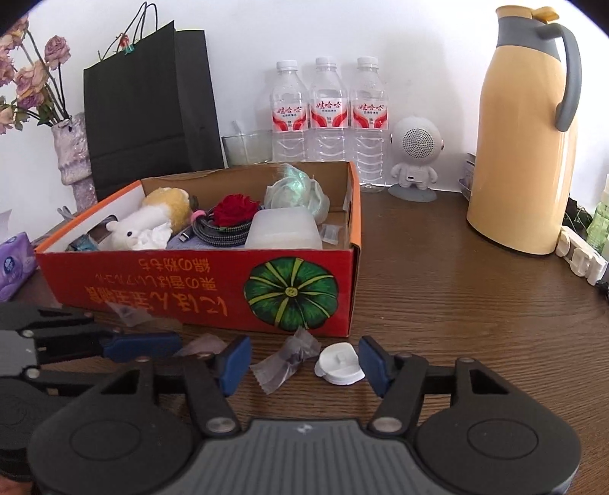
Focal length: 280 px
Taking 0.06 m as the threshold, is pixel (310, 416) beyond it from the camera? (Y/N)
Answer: Y.
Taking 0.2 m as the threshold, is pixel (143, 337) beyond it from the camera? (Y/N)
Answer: N.
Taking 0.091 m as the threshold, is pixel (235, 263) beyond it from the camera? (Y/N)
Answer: Y.
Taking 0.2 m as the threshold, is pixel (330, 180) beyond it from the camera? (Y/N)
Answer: Y.
